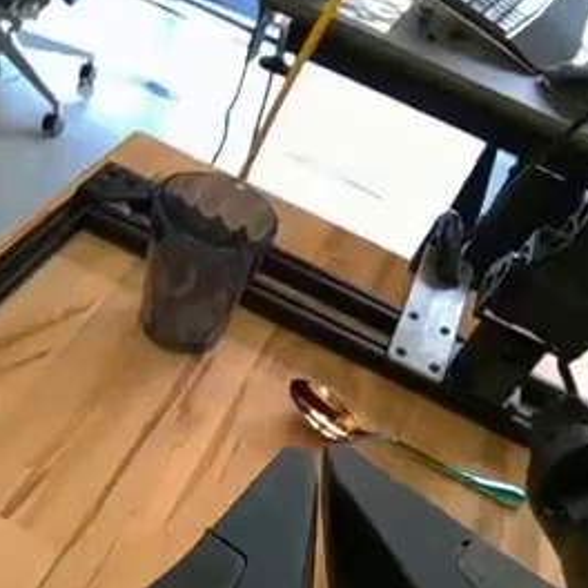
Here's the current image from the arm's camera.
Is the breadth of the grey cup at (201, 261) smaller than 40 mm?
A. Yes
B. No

B

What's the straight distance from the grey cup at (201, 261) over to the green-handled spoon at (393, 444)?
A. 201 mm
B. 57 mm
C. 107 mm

A

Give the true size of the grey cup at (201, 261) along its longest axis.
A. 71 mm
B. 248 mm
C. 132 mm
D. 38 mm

C

